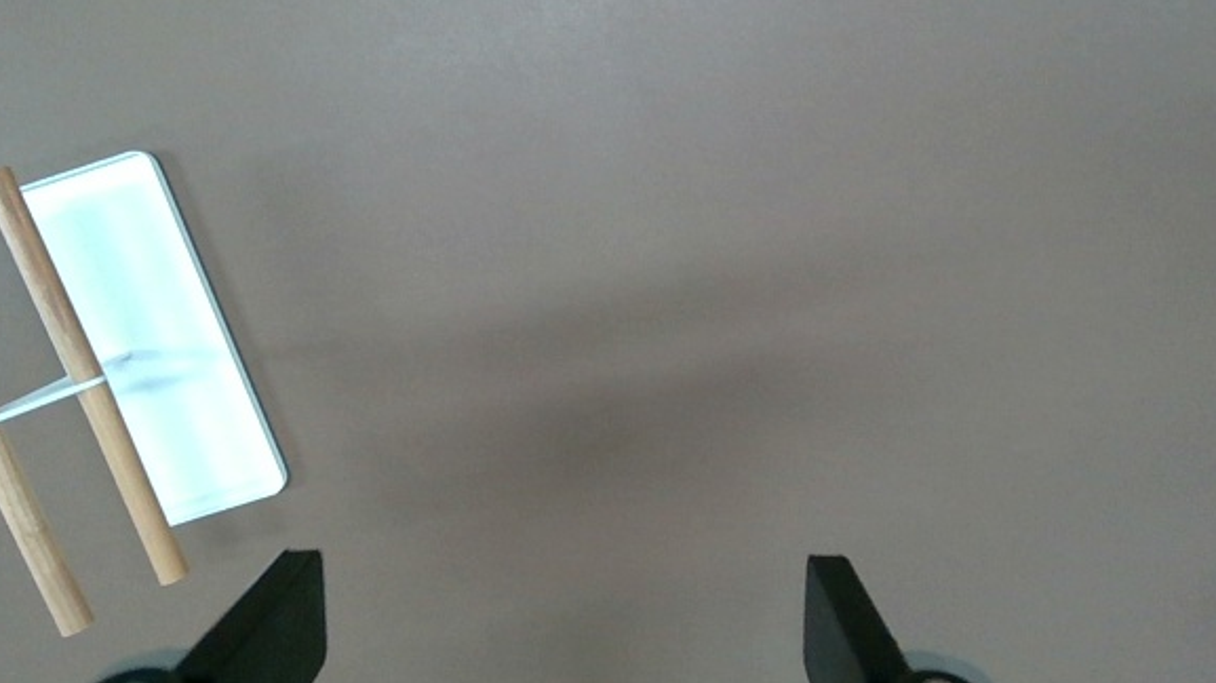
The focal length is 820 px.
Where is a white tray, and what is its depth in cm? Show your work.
Location: (119, 243)
Edges: (86, 167), (229, 507)
Span in the image = √((229 − 86)² + (507 − 167)²) = 369 px
Physical span ≈ 24.1 cm
Depth = focal length × physical span / span in the image = 820 × 24.1 / 369 = 53.6 cm
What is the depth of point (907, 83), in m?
0.517
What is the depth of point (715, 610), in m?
0.578
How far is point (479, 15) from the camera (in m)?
0.504
